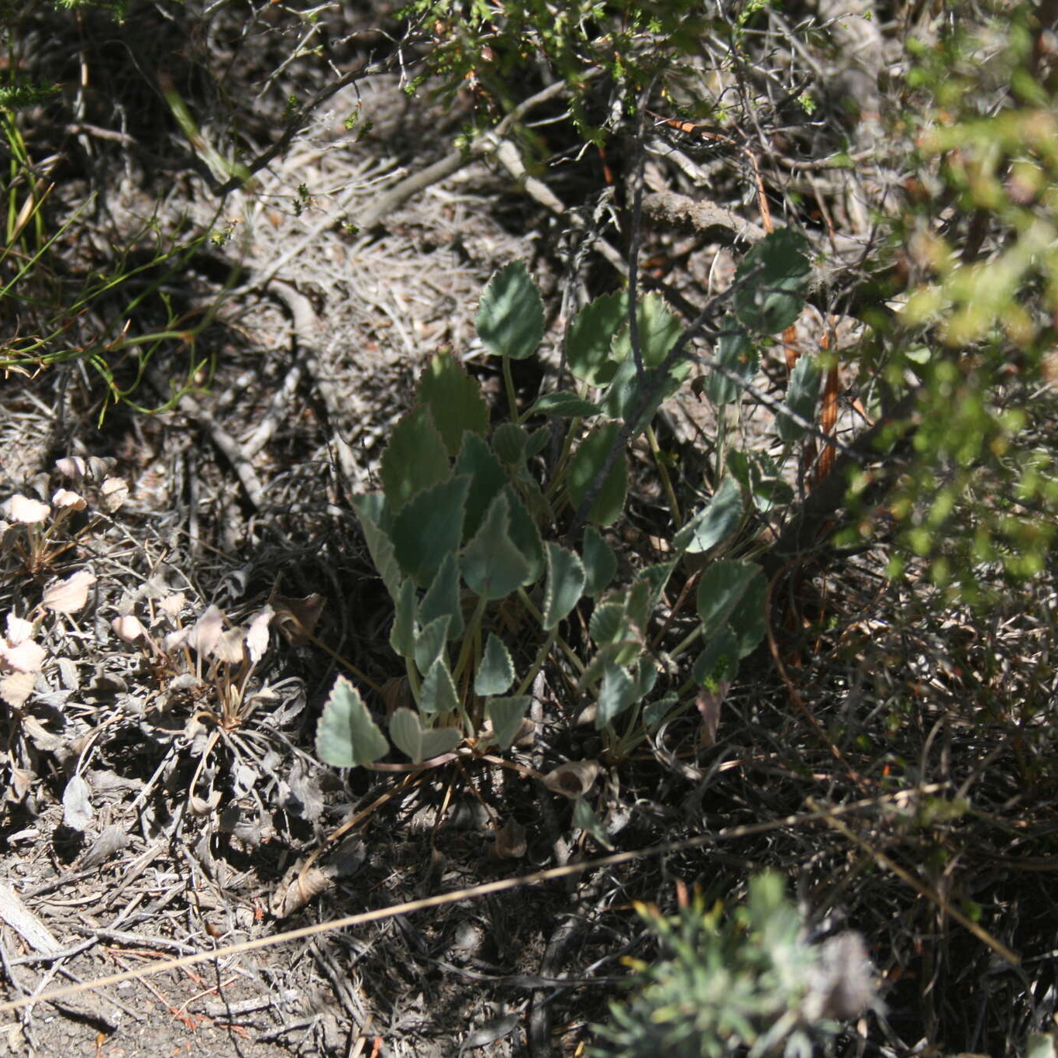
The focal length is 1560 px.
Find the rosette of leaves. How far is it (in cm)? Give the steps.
Location: (523, 513)
Edges: (361, 765), (780, 232)
Size in pixels = sqrt((780 - 361)^2 + (765 - 232)^2) = 678 px
Physical size ≈ 29.1 cm
Distance from the camera = focal length * physical size / size in pixels = 1560 * 29.1 / 678 = 67.0 cm
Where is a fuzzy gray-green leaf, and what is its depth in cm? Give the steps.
Location: (494, 556)
Edges: (493, 598), (497, 497)
Size in pixels = sqrt((497 - 493)^2 + (598 - 497)^2) = 101 px
Physical size ≈ 4.1 cm
Distance from the camera = focal length * physical size / size in pixels = 1560 * 4.1 / 101 = 63.3 cm
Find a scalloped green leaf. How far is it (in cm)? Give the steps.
Location: (430, 529)
Edges: (409, 576), (455, 478)
Size in pixels = sqrt((455 - 409)^2 + (576 - 478)^2) = 108 px
Physical size ≈ 4.5 cm
Distance from the camera = focal length * physical size / size in pixels = 1560 * 4.5 / 108 = 65.0 cm
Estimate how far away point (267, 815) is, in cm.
69.0
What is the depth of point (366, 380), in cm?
81.1
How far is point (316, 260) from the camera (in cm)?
85.3
